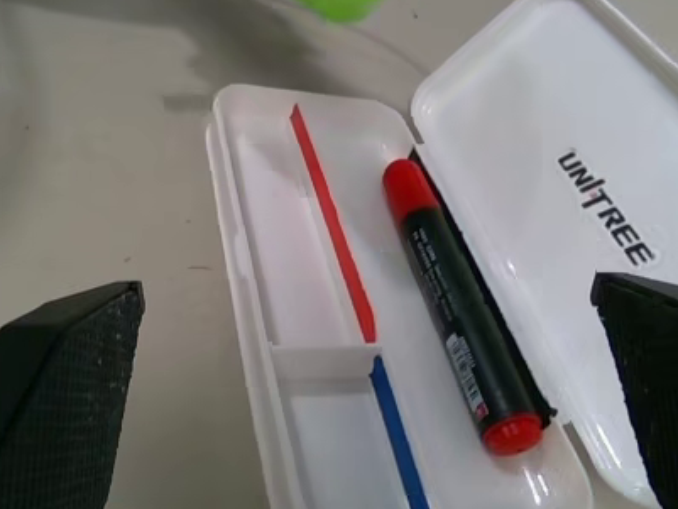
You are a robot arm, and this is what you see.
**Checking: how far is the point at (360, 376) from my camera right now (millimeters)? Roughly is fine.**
208

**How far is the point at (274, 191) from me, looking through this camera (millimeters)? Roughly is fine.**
258

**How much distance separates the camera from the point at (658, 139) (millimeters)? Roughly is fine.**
209

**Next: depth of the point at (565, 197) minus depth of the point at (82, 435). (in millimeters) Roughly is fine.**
151

